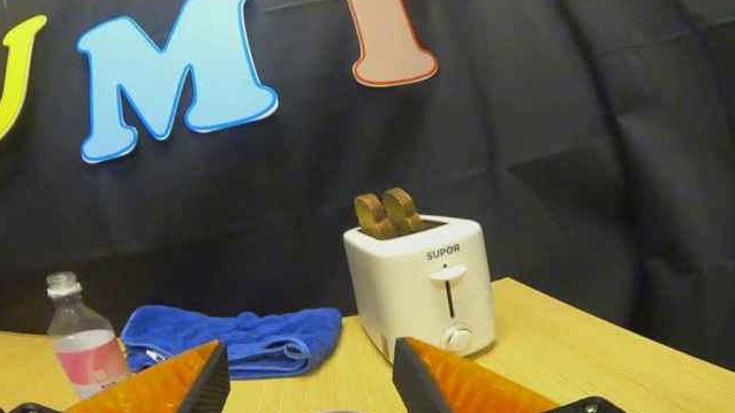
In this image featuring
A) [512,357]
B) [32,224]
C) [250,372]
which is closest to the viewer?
[512,357]

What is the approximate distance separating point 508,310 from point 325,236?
31.0cm

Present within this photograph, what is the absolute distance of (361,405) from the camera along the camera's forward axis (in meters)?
0.32

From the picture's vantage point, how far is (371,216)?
1.464ft

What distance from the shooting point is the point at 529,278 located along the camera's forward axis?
24.83 inches

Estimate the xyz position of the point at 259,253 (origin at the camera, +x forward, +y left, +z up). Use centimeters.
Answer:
(55.6, 16.6, -8.6)

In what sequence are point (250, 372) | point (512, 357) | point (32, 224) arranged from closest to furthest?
point (512, 357) < point (250, 372) < point (32, 224)

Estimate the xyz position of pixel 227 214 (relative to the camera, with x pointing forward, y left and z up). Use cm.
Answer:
(53.7, 21.3, -1.6)

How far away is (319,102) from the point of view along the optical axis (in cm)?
56.2

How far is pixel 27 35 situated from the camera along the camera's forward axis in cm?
42.9

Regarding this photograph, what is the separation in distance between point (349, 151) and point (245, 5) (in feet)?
1.15

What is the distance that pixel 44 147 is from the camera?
45.4cm

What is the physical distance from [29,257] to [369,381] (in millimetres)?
620

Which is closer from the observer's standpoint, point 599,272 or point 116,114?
point 116,114

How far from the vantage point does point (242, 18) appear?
524mm

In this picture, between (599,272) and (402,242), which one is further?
(599,272)

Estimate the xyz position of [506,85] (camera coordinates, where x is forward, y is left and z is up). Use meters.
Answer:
(0.616, -0.264, 0.244)

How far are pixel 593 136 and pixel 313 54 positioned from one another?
1.613 ft

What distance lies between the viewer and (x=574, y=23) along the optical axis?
497 millimetres

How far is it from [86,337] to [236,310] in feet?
1.18

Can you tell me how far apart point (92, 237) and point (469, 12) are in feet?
2.74

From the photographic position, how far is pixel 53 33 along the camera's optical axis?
450 millimetres
